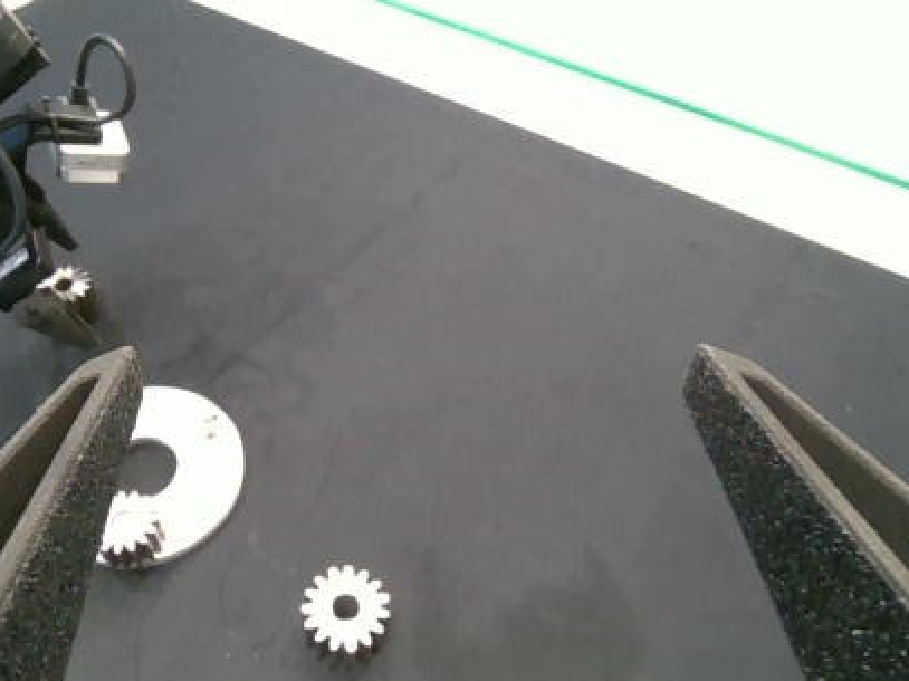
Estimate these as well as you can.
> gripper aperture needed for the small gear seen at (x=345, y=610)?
0.050 meters
